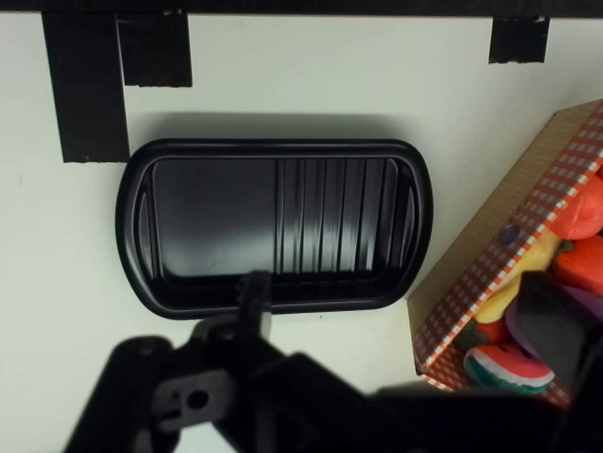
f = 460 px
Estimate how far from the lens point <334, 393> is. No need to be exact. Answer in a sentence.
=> Its depth is about 9 cm.
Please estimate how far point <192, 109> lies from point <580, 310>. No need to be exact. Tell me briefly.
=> 31 cm
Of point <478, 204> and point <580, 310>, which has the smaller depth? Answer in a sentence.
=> That's point <580, 310>.
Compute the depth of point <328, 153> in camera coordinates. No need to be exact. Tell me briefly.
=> 37 cm from the camera.
